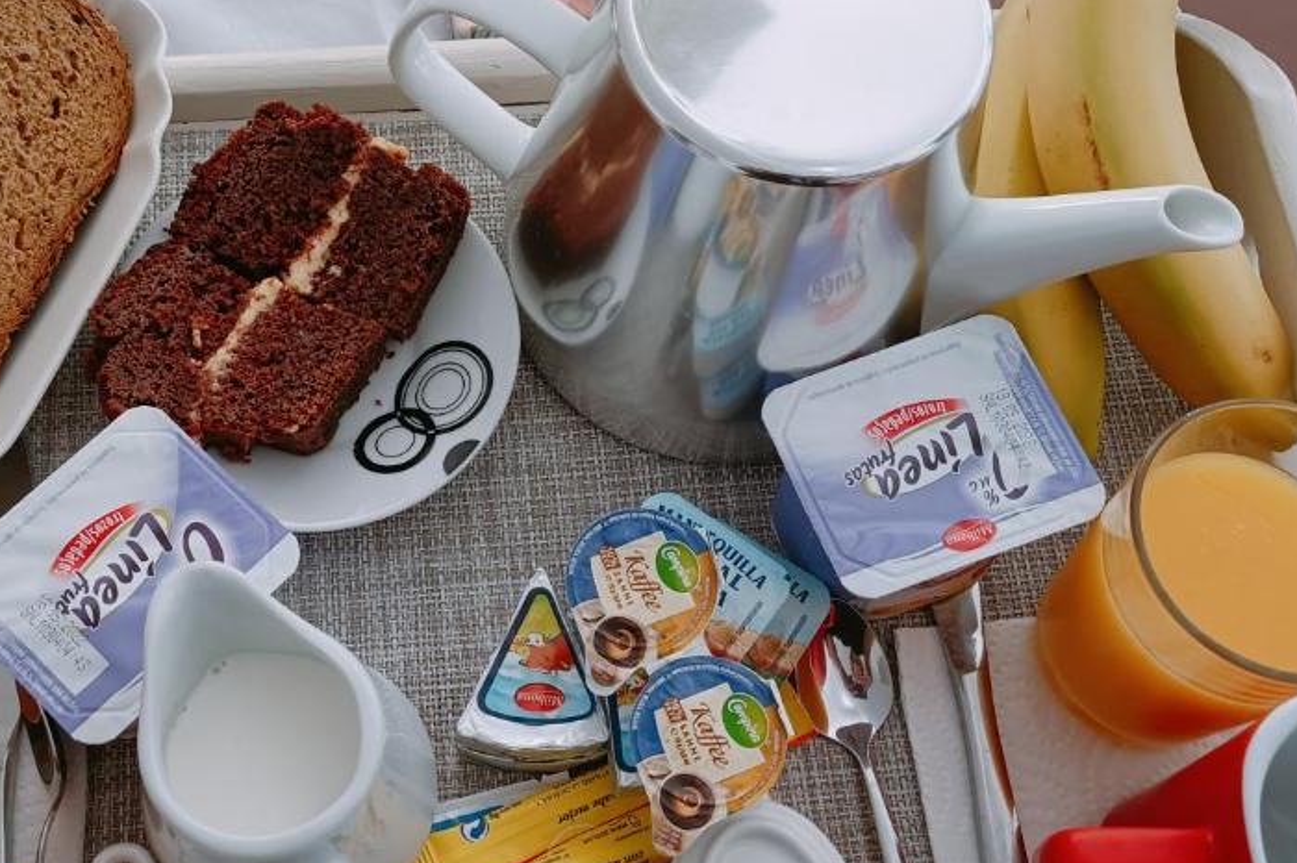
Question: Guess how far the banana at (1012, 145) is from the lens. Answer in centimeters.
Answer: 51 centimeters or so.

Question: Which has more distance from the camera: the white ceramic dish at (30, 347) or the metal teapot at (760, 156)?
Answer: The white ceramic dish, I'd say.

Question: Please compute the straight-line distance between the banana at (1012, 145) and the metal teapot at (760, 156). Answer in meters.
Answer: Just about 0.13 meters.

